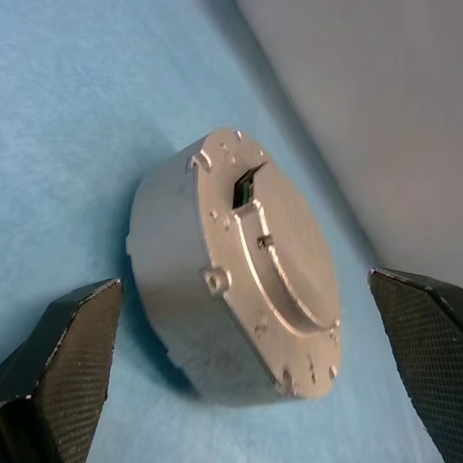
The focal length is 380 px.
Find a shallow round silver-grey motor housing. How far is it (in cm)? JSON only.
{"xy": [234, 277], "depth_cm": 10.1}
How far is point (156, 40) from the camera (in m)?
0.198
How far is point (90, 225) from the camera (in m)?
0.118
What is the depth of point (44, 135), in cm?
11.6
